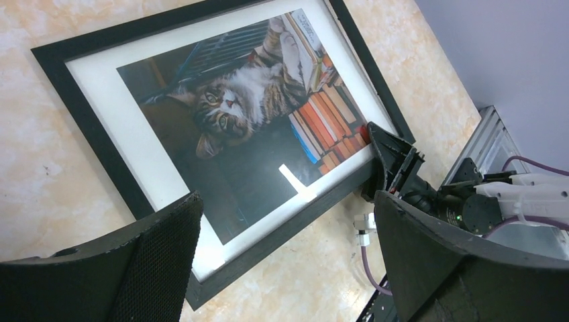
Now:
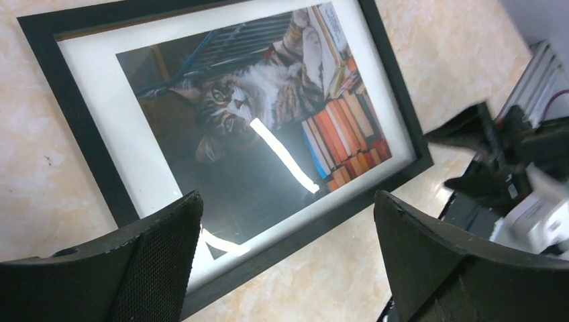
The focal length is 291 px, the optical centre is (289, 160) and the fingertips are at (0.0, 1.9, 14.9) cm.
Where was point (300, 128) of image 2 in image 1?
[287, 120]
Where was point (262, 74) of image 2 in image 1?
[248, 75]
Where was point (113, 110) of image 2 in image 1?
[119, 118]
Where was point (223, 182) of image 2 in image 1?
[223, 174]
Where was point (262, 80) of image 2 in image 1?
[249, 81]
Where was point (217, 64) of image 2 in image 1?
[207, 70]
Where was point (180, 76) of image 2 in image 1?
[175, 83]
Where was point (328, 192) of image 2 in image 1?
[320, 175]
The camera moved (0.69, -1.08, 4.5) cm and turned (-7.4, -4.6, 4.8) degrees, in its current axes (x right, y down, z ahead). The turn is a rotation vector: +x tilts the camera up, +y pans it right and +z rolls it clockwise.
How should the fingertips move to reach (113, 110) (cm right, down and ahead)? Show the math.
Same point in image 1: (119, 118)
Lens distortion: small
Without the rotation = (119, 118) rotated by (7.4, 4.6, -4.8) degrees = (141, 95)
Parallax in x = 141 - 113 = 28 px
Pixels from centre = 141 - 289 = -148 px
Depth = (focal length * move right - pixels from centre * move ahead) / parallax = (291 * 0.69 - (-148) * 4.5) / 28 = (200.79 - (-666)) / 28 = 866.79 / 28 = 31.0 cm
Right of the camera ~ -19.0 cm
Down from the camera ~ -5.5 cm
Offset = (right, down, depth) - fingertips = (-19.0, -5.5, 31.0) - (0.0, 1.9, 14.9) = (-19.0, -7.4, 16.1) cm
Would closing now pinch that exact spot? no
